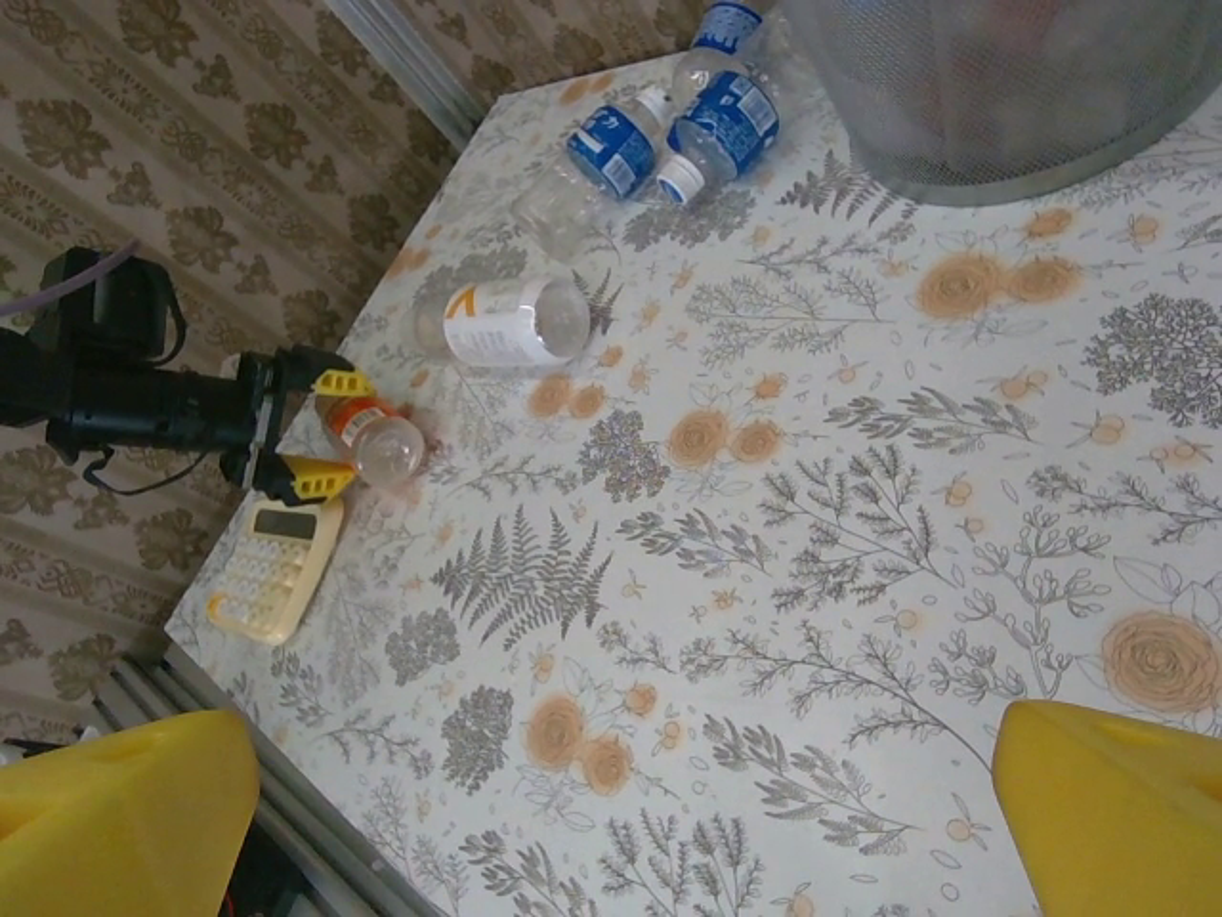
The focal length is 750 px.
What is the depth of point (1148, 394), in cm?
33.5
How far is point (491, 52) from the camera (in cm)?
83.8
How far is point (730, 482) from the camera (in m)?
0.44
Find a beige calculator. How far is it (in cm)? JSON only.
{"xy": [287, 543], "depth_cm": 63.3}
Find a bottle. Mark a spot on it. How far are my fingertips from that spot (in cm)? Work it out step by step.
Where the fingertips would meet: pixel (626, 742), depth ~ 9.3 cm
Bottle: pixel (499, 323), depth ~ 54.2 cm
Forward = object depth - fingertip depth = 54.2 - 9.3 = 44.9 cm
Right of the fingertips ~ -8.6 cm
Down from the fingertips ~ -13.3 cm
Distance = sqrt(forward**2 + right**2 + down**2) = sqrt(44.9**2 + (-8.6)**2 + (-13.3)**2) = 47.6 cm
